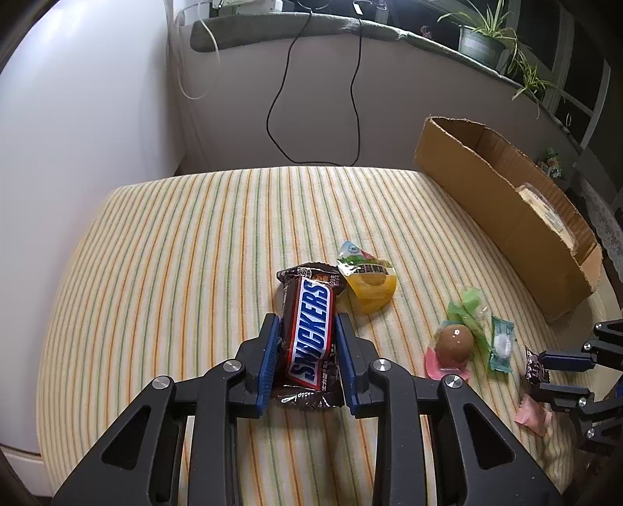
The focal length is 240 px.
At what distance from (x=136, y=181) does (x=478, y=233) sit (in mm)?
457

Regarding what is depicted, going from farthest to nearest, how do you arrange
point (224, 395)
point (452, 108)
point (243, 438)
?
point (452, 108)
point (243, 438)
point (224, 395)

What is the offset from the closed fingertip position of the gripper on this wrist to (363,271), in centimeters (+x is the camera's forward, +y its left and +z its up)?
(0.6, -3.3, 2.7)

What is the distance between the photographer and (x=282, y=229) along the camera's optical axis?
17.4 centimetres

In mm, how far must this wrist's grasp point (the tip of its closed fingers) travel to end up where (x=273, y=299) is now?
25

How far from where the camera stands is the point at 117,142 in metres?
0.221

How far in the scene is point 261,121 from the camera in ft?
1.454

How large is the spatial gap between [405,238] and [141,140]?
401 mm

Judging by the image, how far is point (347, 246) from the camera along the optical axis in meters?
0.149

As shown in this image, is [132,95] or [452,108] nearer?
[132,95]

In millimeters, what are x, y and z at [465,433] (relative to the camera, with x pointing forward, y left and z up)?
(42, -44, -49)

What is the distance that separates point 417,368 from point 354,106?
0.512m

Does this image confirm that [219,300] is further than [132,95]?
No

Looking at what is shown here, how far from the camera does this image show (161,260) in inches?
5.87

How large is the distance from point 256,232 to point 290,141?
1.310 feet

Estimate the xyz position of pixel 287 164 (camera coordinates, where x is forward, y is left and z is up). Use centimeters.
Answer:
(53.2, 4.8, 22.1)

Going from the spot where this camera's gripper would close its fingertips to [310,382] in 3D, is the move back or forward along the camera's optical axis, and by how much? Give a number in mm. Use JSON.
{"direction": "back", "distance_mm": 33}

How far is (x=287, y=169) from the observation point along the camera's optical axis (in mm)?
221

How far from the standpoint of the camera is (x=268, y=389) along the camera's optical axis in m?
0.079

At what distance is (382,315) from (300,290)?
0.180ft

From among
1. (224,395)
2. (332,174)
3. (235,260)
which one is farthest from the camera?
(332,174)

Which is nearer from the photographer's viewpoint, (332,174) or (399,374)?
(399,374)

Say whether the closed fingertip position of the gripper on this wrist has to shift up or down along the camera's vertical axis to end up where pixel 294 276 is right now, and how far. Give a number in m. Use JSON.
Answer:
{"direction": "up", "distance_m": 0.025}

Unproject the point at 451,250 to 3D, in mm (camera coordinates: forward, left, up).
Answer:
(174, -120, 6)

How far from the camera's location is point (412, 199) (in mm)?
210

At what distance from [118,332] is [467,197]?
0.319 metres

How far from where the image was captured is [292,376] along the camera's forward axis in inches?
3.85
